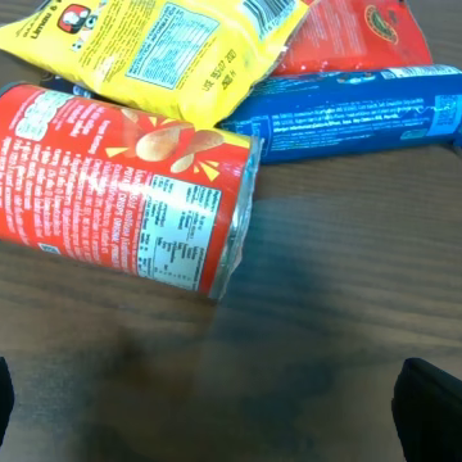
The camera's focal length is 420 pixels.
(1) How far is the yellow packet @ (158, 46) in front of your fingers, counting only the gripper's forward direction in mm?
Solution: 141
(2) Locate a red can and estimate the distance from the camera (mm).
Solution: (112, 193), 144 millimeters
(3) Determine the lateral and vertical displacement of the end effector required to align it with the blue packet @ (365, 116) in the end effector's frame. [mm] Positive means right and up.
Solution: (87, 31)
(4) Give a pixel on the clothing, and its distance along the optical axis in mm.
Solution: clothing not found
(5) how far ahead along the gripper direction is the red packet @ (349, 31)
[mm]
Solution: 201
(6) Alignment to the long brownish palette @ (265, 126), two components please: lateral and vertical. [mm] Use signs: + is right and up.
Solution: not found
